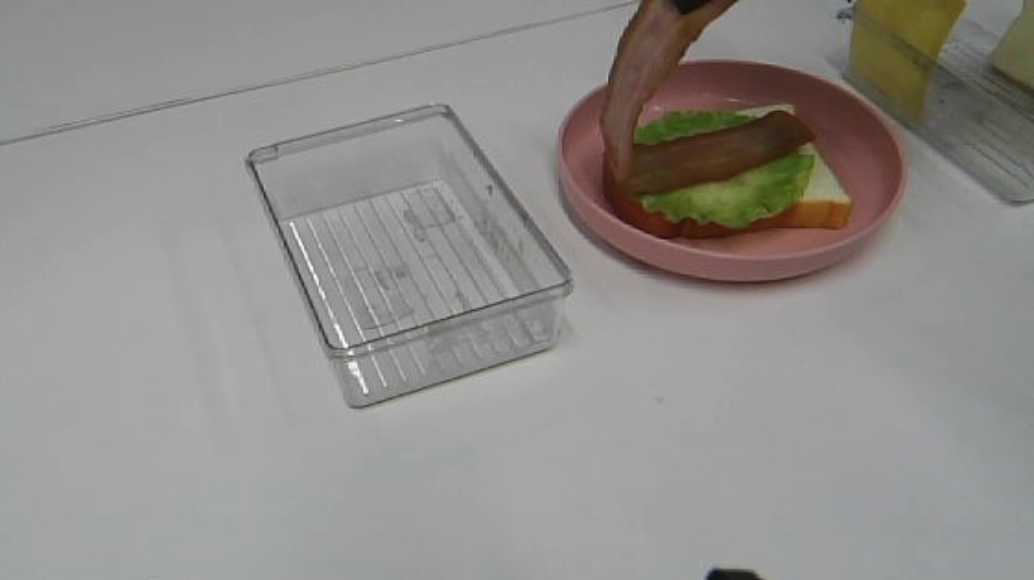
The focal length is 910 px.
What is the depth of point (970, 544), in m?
0.408
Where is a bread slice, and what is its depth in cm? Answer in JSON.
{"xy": [822, 207], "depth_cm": 53.8}
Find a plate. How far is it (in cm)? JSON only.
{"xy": [859, 146], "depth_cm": 57.8}
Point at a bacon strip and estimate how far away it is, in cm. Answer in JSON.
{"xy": [688, 161], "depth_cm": 55.3}
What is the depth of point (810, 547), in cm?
41.0
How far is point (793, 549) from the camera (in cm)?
40.9
